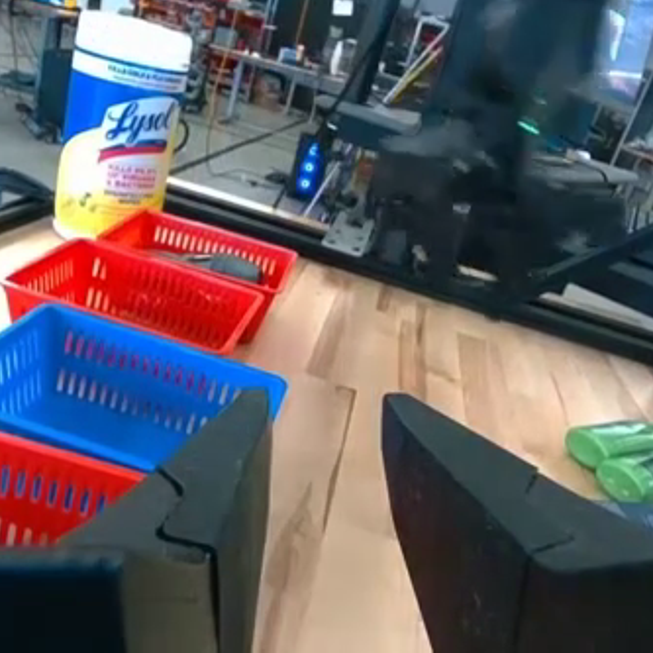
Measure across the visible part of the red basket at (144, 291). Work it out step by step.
Physical span ≈ 16.9 cm
Opposite edges: (14, 274), (253, 313)
Span in pixels = √((253 - 14)² + (313 - 274)²) = 242 px
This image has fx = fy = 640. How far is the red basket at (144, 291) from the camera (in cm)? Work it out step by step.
Depth = focal length × physical span / span in pixels = 640 × 16.9 / 242 = 44.7 cm
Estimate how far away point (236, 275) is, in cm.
55.6
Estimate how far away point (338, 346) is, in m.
0.554
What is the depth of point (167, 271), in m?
0.482
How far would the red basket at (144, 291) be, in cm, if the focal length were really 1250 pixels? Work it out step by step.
Depth = focal length × physical span / span in pixels = 1250 × 16.9 / 242 = 87.3 cm
